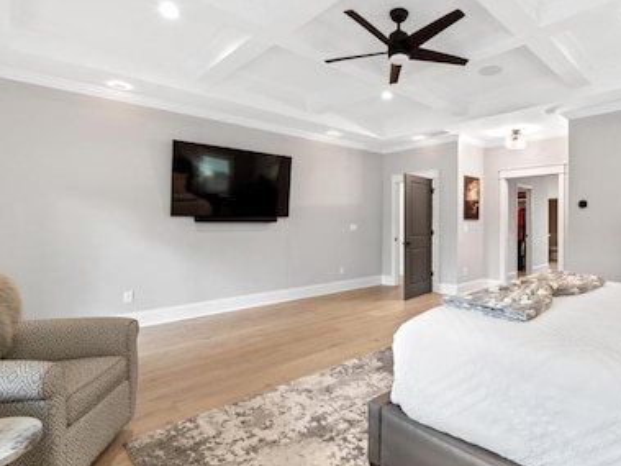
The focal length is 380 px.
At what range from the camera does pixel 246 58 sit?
3.58 metres

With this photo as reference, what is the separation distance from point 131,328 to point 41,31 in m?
2.81

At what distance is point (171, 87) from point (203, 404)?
3131 millimetres

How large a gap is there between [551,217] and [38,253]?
9.99 m

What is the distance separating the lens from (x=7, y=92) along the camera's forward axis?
418 cm

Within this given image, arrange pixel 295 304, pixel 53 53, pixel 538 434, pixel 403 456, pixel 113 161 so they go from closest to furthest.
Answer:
pixel 538 434 → pixel 403 456 → pixel 53 53 → pixel 113 161 → pixel 295 304

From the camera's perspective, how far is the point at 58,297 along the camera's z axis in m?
4.43

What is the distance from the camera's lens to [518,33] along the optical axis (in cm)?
256

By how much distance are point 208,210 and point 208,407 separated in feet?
9.28

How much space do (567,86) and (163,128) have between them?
4.61 meters

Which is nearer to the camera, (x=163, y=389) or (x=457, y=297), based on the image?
(x=457, y=297)

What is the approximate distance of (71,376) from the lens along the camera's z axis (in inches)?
80.2

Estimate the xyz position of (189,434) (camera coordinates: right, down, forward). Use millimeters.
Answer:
(-624, 1124, 2407)

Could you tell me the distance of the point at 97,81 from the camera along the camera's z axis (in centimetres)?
429

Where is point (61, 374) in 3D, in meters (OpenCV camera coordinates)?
(-0.92, 0.54, 1.76)

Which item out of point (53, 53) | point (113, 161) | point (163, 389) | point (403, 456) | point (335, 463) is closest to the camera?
point (403, 456)

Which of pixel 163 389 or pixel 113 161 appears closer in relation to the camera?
pixel 163 389

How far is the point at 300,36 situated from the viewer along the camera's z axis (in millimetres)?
3222

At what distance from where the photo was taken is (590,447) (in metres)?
1.03

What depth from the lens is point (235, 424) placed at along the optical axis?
8.06ft

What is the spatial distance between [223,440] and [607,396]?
6.43ft

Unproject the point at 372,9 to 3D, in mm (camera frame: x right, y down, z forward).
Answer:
(489, -1661, 2684)

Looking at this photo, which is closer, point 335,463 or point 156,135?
point 335,463
